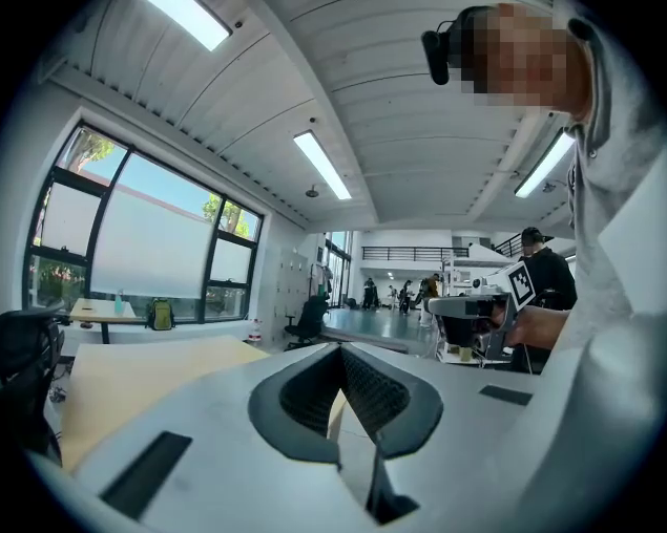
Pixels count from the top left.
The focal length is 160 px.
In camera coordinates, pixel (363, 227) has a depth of 3445 mm.
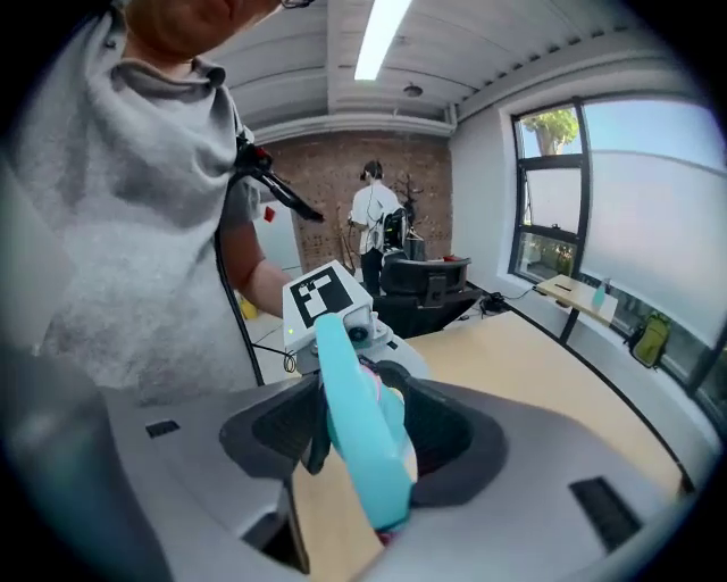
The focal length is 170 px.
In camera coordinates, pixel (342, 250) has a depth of 2669 mm.
